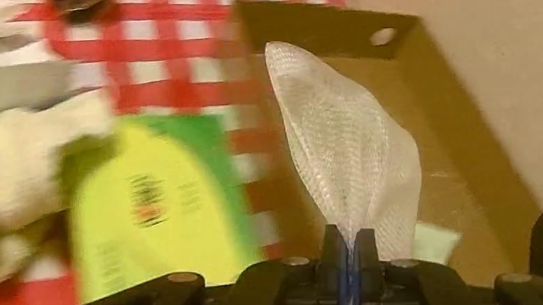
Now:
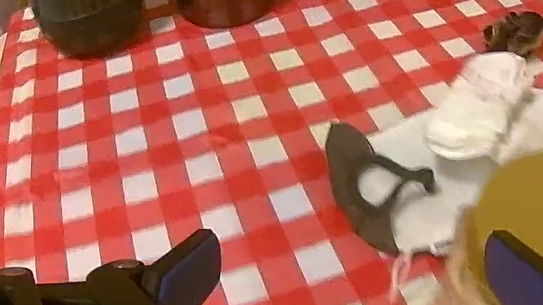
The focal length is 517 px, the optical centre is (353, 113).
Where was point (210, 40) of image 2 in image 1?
out of view
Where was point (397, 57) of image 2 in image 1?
out of view
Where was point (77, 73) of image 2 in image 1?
out of view
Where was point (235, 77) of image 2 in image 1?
out of view
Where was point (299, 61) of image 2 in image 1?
out of view
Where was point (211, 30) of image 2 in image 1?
out of view
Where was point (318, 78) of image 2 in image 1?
out of view
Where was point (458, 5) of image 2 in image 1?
out of view
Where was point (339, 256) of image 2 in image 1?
out of view
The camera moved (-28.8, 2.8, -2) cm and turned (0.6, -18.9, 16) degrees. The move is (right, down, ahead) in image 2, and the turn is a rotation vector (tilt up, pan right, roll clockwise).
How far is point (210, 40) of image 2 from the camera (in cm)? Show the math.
Match in image 1: out of view, so can't triangulate
Estimated depth ≈ 52.4 cm
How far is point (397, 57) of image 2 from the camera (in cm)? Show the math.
Match in image 1: out of view, so can't triangulate
Estimated depth ≈ 50.6 cm
